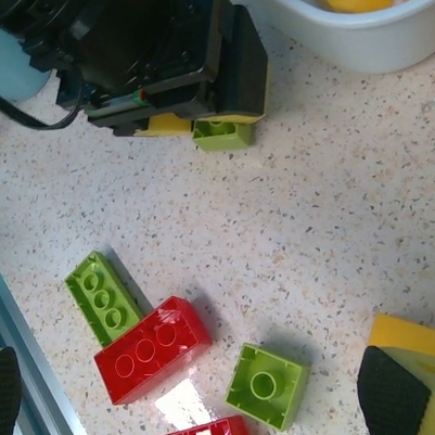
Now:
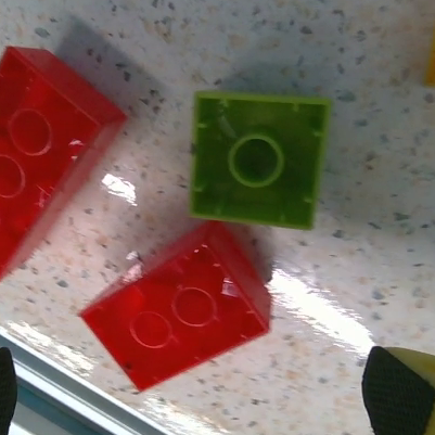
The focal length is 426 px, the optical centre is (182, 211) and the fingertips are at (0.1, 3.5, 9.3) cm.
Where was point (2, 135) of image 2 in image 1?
[152, 331]
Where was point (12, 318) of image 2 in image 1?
out of view
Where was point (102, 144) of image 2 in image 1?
[195, 353]
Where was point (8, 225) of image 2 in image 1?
[134, 376]
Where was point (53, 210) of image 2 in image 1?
[157, 380]
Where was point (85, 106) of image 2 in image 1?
[195, 331]
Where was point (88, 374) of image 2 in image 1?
out of view
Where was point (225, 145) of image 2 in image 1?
[251, 372]
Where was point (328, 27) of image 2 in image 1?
[320, 334]
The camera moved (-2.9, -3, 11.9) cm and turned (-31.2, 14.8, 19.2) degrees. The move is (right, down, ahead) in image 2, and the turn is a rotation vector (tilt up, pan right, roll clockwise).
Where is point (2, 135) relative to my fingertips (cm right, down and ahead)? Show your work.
Same point in image 1: (152, 331)
Lens distortion: small
Without the rotation = (152, 331) rotated by (31.2, -14.8, -19.2) degrees = (40, 120)
Parallax in x = 40 - 2 = 38 px
Pixels from centre = 40 - 182 = -142 px
Depth = (focal length * move right - pixels from centre * move ahead) / parallax = (426 * (-2.9) - (-142) * 11.9) / 38 = (-1235.4 - (-1689.8)) / 38 = 454.4 / 38 = 12.0 cm
Right of the camera = (x - centre x) * depth / focal length = (2 - 182) * 12.0 / 426 = -5.1 cm
Down from the camera = (y - centre y) * depth / focal length = (135 - 211) * 12.0 / 426 = -2.1 cm
From the fingertips = (right, down, depth) - fingertips = (-5.1, -2.1, 12.0) - (0.1, 3.5, 9.3) = (-5.2, -5.6, 2.7) cm
Between the fingers? no
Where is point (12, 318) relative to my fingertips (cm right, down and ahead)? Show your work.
Same point in image 1: out of view, so can't triangulate
Depth ≈ 16.4 cm
Right of the camera = (x - centre x) * depth / focal length = (12 - 182) * 16.4 / 426 = -6.5 cm
Down from the camera = (y - centre y) * depth / focal length = (318 - 211) * 16.4 / 426 = 4.1 cm
From the fingertips = (right, down, depth) - fingertips = (-6.5, 4.1, 16.4) - (0.1, 3.5, 9.3) = (-6.6, 0.6, 7.1) cm
Between the fingers? no
